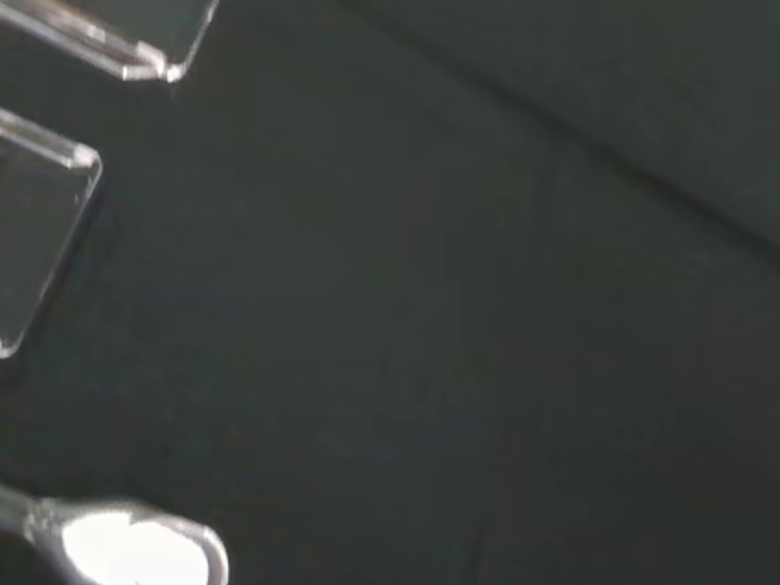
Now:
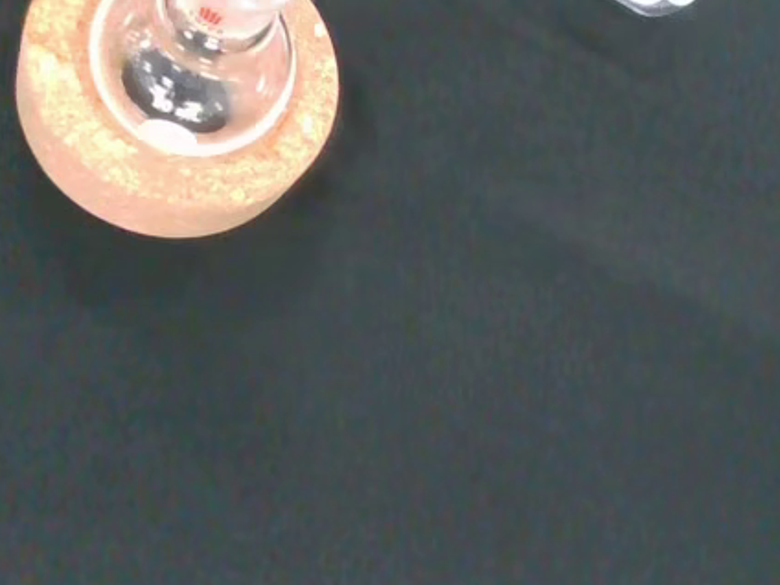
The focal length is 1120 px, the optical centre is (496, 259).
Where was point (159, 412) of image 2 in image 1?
out of view
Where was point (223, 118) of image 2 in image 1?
out of view
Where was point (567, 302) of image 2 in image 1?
out of view
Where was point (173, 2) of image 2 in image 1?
out of view
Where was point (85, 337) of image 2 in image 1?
out of view
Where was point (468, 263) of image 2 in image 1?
out of view
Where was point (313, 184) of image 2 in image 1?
out of view
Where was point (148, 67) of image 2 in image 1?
out of view
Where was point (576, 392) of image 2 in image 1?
out of view
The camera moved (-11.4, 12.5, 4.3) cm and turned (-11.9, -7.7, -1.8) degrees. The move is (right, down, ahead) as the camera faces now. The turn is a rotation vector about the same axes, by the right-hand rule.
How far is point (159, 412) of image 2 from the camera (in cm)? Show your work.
Match in image 1: out of view, so can't triangulate
Depth by eye ~ 29.3 cm
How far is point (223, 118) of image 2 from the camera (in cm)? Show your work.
Match in image 1: out of view, so can't triangulate
Depth by eye ~ 28.0 cm
